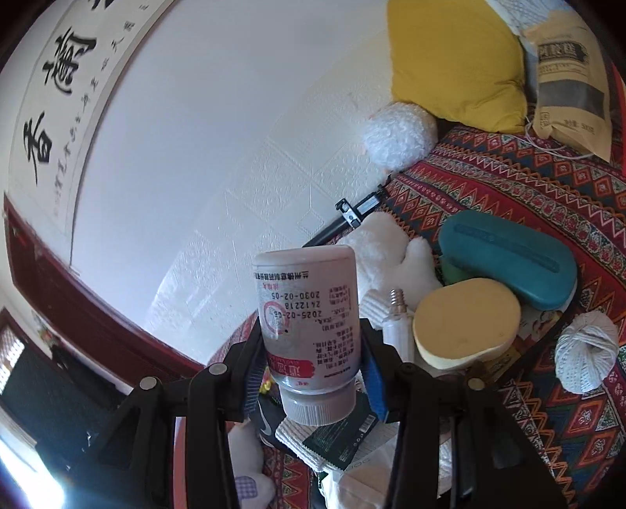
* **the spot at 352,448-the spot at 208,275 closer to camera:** The spot at 352,448.
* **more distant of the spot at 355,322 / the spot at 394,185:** The spot at 394,185.
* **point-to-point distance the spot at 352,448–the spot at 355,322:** 0.166 m.
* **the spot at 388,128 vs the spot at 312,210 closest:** The spot at 388,128.
